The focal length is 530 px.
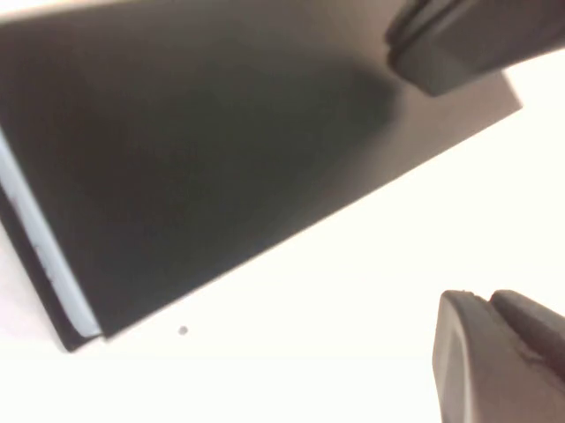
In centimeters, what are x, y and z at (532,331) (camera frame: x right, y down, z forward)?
(4.3, 1.9, 9.1)

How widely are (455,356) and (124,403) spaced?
4.17 inches

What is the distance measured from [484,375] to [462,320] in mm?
20

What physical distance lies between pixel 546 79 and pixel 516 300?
25.1 cm

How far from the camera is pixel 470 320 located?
94 millimetres

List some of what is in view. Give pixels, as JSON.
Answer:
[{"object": "lid", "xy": [220, 159]}]

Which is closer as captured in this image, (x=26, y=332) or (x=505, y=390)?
(x=505, y=390)

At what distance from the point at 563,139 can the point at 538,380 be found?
26.9 cm

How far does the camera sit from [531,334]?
0.090 m

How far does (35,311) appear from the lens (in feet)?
0.494

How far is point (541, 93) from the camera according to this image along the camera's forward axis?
0.303 meters

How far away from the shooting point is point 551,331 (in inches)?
3.55

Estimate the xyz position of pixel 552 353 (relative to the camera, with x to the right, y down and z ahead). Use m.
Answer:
(0.042, 0.021, 0.083)

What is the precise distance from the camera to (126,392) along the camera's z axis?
15.7 cm

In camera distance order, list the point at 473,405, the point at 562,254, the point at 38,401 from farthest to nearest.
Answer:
the point at 562,254
the point at 38,401
the point at 473,405

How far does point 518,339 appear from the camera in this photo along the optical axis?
0.089m

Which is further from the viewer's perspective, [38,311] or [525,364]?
[38,311]

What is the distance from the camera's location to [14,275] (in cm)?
15.0
